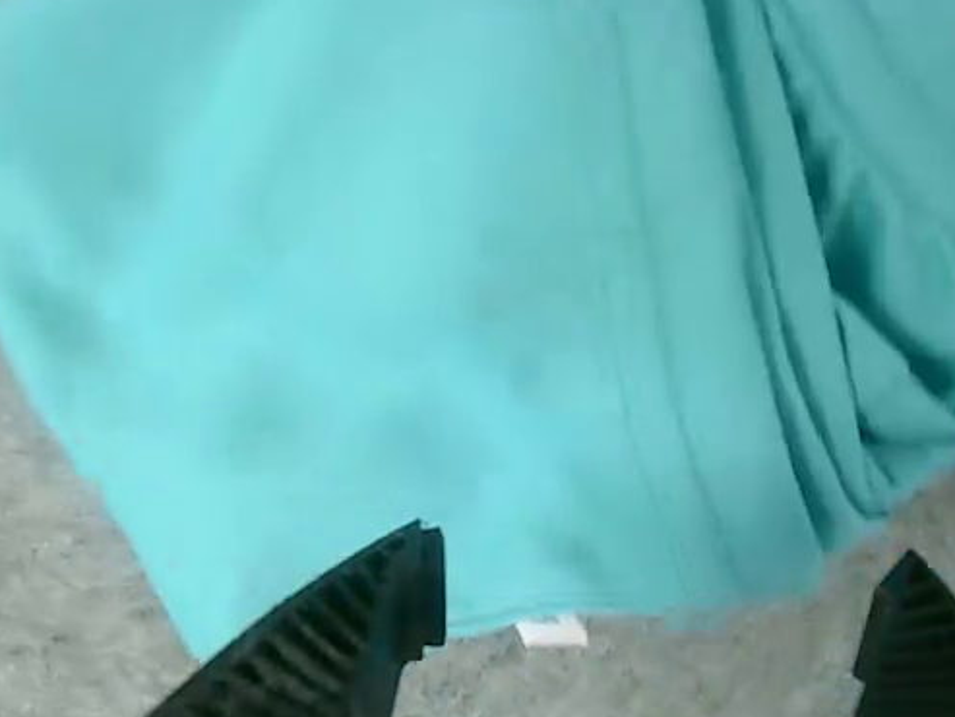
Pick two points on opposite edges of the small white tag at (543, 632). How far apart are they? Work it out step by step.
Actual span ~ 1.7 cm
Edge pixels: (518, 635), (586, 629)
Apparent span = sqrt((586 - 518)**2 + (635 - 629)**2) = 68 px
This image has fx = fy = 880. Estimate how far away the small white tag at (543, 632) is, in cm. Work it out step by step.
Depth = focal length * actual span / apparent span = 880 * 1.7 / 68 = 22.0 cm
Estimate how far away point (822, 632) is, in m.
0.213
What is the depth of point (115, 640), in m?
0.228
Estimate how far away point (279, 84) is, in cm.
16.0
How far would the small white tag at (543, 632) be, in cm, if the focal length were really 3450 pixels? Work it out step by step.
Depth = focal length * actual span / apparent span = 3450 * 1.7 / 68 = 86.2 cm
